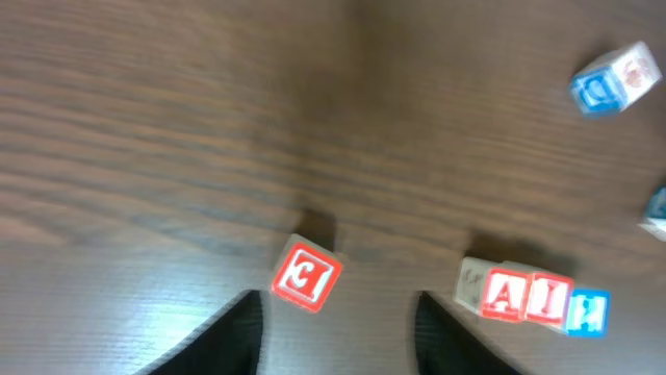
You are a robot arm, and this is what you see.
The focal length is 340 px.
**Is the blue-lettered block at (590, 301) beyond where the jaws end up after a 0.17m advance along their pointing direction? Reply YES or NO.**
NO

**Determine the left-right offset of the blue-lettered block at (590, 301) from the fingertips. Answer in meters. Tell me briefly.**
Looks like 0.164m right.

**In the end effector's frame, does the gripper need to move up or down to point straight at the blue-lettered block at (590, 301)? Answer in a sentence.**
It's down.

